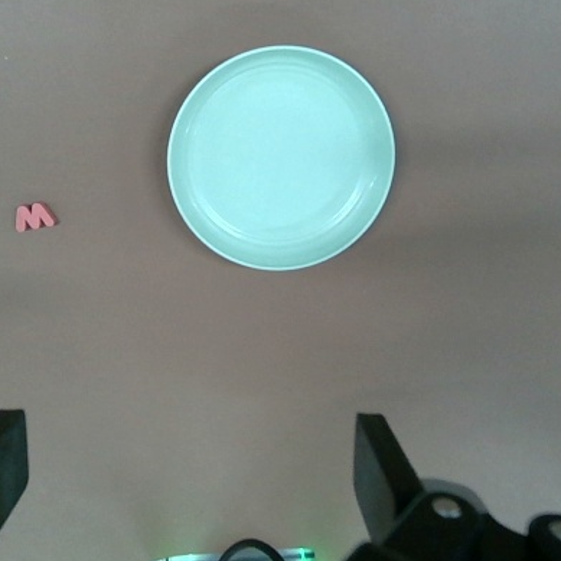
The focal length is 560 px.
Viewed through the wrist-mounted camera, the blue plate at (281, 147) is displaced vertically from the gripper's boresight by 3.4 inches up.
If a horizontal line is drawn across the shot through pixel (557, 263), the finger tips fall below it.
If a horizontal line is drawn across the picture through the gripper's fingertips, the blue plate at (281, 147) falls above it.
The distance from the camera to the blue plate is 19.7 inches.
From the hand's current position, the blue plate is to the right.
